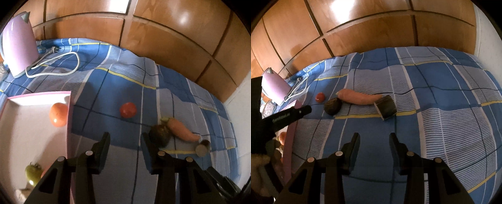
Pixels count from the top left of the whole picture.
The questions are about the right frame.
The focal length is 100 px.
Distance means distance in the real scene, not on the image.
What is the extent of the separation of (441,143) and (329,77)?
1.161 ft

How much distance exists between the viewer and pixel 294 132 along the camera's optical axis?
0.655 ft

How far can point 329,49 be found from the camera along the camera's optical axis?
359 millimetres

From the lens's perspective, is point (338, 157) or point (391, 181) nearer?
point (338, 157)

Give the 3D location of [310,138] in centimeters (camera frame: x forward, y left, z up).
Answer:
(17.5, 14.3, -6.5)

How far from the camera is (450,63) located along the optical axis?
19.8 cm

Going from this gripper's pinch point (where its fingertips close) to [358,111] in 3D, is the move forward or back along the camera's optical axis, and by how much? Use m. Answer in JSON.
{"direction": "forward", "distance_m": 0.059}

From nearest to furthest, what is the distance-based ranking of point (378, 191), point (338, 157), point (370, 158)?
point (338, 157)
point (378, 191)
point (370, 158)

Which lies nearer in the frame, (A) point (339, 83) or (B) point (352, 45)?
(A) point (339, 83)

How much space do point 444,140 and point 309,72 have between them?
61.8 cm

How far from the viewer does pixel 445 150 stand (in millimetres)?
100

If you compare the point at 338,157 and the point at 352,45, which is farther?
the point at 352,45

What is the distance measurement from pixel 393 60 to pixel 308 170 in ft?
1.01

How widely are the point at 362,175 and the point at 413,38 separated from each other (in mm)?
466

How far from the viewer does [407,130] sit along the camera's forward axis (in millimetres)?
137

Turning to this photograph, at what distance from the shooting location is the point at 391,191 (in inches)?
3.53

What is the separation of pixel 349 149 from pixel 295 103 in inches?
11.05

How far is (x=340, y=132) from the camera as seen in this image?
0.552 feet

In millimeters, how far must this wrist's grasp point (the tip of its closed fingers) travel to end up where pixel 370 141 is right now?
21

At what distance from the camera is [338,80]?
284 mm

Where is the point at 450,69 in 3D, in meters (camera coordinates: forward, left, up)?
(0.184, -0.210, 0.110)

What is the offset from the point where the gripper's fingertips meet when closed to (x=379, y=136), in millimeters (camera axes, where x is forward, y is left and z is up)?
(16, -6, -6)

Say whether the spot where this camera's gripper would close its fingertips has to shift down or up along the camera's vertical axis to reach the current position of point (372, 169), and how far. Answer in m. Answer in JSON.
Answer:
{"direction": "down", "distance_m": 0.047}

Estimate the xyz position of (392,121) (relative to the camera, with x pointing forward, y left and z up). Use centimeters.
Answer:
(15.5, -3.0, -2.0)

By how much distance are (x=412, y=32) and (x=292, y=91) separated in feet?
2.12

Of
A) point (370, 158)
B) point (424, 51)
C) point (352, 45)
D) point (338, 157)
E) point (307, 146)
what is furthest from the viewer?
point (352, 45)

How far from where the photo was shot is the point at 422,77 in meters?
0.18
